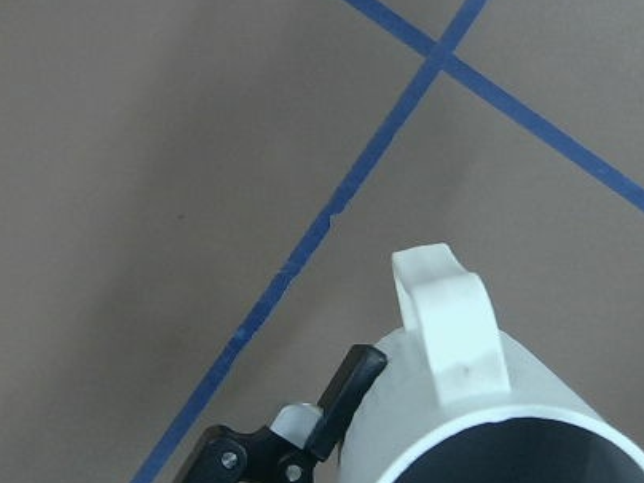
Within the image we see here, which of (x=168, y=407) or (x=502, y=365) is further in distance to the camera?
(x=168, y=407)

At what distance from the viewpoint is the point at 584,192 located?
0.400 m

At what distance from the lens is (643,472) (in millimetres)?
201

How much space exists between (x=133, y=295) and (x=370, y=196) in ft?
0.456

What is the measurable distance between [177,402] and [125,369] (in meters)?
0.034

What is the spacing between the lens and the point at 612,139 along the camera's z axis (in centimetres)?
39.6

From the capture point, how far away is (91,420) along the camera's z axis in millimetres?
415

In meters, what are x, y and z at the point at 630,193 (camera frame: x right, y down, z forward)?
(0.169, -0.026, 0.400)

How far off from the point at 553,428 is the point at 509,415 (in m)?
0.075

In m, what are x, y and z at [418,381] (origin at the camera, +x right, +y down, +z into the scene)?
(0.026, 0.037, 0.198)

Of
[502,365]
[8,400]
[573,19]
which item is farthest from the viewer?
[8,400]

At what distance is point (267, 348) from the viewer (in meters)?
0.411

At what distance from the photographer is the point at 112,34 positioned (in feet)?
1.262

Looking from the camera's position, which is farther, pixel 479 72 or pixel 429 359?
pixel 479 72

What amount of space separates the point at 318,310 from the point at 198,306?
0.213ft

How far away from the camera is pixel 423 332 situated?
0.185 m

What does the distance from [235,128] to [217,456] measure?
218 millimetres

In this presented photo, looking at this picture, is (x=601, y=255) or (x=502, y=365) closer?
(x=502, y=365)

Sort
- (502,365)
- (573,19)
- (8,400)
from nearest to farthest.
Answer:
(502,365)
(573,19)
(8,400)

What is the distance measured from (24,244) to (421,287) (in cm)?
28.0

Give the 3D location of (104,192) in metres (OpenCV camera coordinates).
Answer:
(-0.115, -0.026, 0.397)

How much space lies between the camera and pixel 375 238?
1.320 ft

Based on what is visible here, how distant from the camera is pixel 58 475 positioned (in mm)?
420
